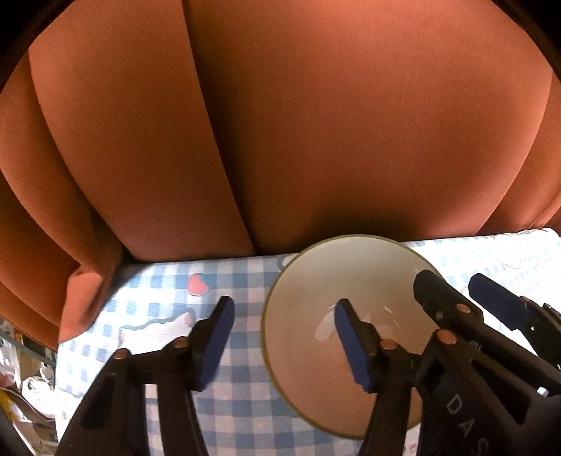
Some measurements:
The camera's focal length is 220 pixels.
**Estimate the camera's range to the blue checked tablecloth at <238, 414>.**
I'd estimate 5.0 inches.

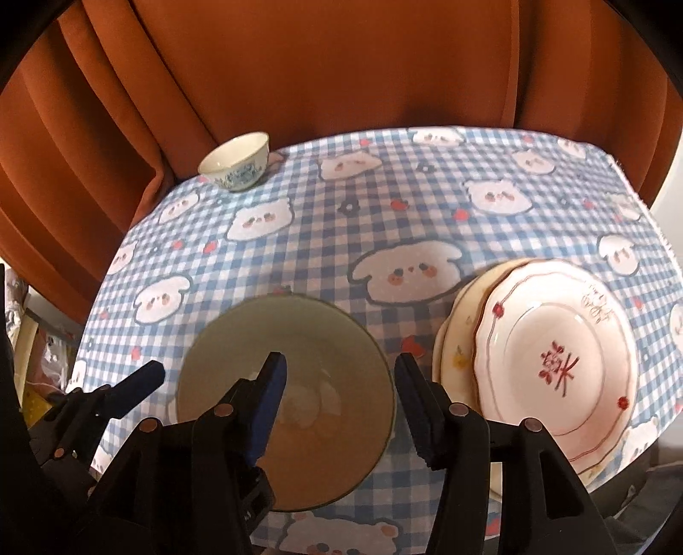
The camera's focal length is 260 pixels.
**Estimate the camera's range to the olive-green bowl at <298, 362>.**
I'd estimate 6.4 inches.

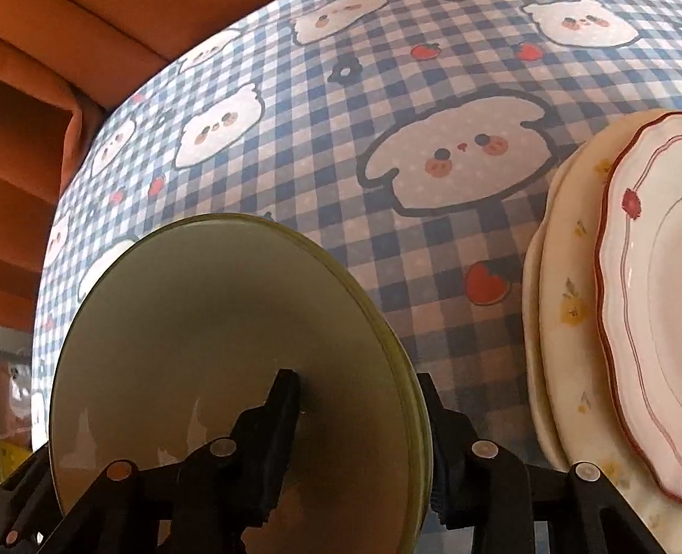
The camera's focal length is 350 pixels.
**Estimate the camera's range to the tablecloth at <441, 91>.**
I'd estimate 8.1 inches.

